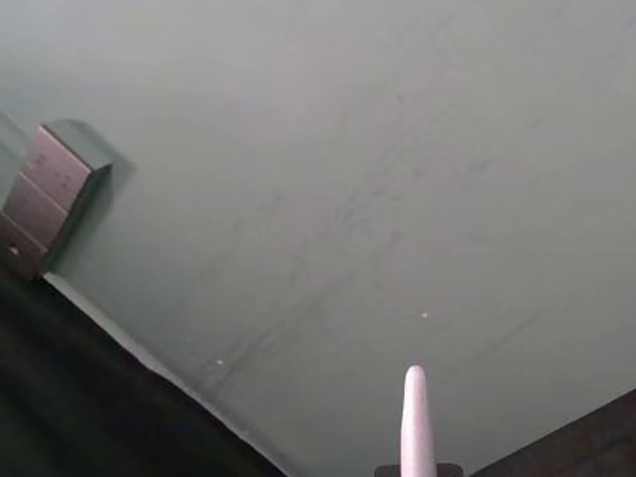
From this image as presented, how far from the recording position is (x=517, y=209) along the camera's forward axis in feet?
2.152

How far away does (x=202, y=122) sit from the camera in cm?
76.5

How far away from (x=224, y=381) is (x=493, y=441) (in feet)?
1.400

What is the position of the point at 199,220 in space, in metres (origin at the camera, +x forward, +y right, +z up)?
(0.834, -0.161, 0.024)

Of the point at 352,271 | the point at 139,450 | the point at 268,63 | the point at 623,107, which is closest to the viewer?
the point at 623,107

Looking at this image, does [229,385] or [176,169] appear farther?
[229,385]

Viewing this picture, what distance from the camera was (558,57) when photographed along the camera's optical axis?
57.6 centimetres

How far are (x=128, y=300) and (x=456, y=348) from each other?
20.32 inches

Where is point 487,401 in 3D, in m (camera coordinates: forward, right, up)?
(0.782, 0.232, -0.222)

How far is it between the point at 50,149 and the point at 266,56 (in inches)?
13.17

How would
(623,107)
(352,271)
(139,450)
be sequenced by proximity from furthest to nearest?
(139,450) → (352,271) → (623,107)

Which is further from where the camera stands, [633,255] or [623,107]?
[633,255]

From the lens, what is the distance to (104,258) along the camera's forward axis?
0.933 metres

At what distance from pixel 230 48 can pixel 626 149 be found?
453 millimetres

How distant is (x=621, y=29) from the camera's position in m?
0.545

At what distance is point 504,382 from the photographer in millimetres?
760

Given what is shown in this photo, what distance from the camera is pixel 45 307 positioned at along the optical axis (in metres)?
0.960

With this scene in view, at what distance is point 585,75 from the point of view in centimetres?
57.3

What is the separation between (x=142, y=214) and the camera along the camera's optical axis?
0.867 metres

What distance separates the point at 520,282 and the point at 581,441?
34.4 cm

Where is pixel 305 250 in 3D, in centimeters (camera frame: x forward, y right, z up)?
(78.8, -1.5, -1.6)

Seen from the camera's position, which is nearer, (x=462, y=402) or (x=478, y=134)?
(x=478, y=134)

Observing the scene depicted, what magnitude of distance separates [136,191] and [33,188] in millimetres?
144
